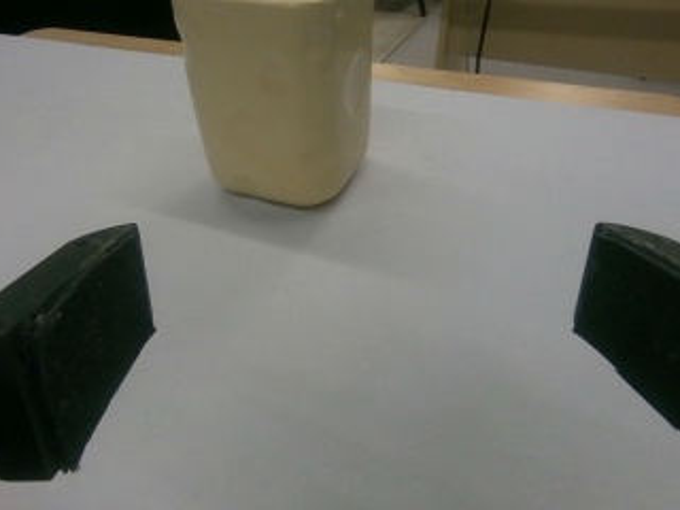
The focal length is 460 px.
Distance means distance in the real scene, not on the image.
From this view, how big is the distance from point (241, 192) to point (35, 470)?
224 mm

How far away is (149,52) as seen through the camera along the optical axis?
0.535 m

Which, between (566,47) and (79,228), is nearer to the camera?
(79,228)

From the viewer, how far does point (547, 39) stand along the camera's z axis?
137.4 cm

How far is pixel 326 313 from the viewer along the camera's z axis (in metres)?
0.211

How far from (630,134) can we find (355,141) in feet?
0.690

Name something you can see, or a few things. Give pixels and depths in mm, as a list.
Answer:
- cup (279, 96): 221 mm

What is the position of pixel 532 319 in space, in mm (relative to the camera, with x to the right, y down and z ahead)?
(85, 29, 206)

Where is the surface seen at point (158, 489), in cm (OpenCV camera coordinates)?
(-6.1, 7.9, 15.3)

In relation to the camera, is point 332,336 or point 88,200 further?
point 88,200

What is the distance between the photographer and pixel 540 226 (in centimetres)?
25.6

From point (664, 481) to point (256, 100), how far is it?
0.223 m

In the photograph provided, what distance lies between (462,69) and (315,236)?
4.756 feet

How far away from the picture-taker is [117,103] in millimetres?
394

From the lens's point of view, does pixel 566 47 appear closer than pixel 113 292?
No

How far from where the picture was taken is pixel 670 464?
15.6cm

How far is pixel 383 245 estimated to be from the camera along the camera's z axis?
9.70 inches

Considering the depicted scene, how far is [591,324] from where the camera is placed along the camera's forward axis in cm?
9.0
